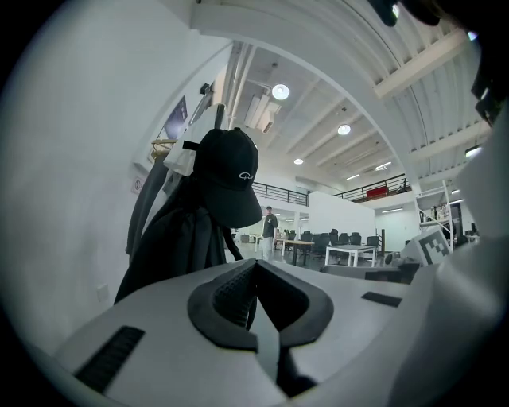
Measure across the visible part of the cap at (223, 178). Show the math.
Physical size ≈ 12.0 cm
Edges: (197, 180), (254, 176)
Size in pixels = √((254 - 197)² + (180 - 176)²) = 57 px
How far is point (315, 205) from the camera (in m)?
6.341
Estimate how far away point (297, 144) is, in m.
6.161
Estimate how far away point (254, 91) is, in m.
3.131
